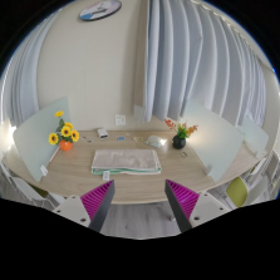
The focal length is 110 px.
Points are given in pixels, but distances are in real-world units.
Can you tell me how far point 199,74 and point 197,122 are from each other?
42.2cm

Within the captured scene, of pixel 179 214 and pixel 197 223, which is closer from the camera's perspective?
pixel 197 223

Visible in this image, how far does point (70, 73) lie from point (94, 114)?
41.5cm

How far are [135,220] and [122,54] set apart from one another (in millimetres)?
1546

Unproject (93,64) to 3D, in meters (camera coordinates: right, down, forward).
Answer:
(-0.335, -0.541, 0.595)

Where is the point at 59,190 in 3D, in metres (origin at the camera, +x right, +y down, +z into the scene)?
(-0.398, 0.247, 0.385)

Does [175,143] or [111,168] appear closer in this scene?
[111,168]

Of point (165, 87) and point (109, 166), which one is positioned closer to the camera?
point (109, 166)

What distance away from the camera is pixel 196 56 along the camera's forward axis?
56.0 centimetres

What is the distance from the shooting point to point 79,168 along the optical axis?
1.734ft

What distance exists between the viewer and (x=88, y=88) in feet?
2.268

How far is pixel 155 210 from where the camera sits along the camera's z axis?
1103 mm

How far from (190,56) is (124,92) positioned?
1.963 feet

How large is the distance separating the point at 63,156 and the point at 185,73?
0.997m

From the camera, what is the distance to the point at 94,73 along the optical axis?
25.07 inches

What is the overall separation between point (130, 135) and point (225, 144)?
681 millimetres

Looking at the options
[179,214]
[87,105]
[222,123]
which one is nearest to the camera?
[179,214]

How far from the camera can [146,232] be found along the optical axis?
2.776 ft

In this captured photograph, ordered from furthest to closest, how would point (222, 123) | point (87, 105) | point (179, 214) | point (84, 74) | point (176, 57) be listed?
1. point (87, 105)
2. point (84, 74)
3. point (176, 57)
4. point (222, 123)
5. point (179, 214)

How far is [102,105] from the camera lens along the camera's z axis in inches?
31.06

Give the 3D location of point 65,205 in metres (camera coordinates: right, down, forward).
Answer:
(-0.068, 0.060, 0.069)

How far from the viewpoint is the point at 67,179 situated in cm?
45.3

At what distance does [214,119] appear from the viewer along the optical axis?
0.518m
